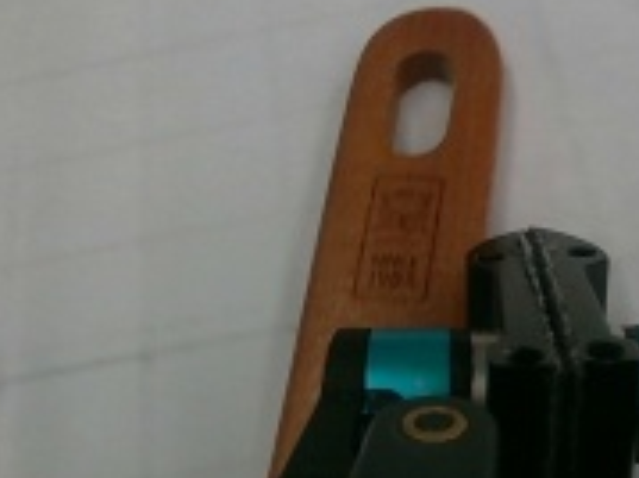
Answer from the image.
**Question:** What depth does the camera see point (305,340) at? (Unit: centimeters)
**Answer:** Approximately 10.5 centimeters.

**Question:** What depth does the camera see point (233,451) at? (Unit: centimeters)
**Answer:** Approximately 11.1 centimeters.

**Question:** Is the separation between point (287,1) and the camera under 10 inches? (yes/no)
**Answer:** Yes.

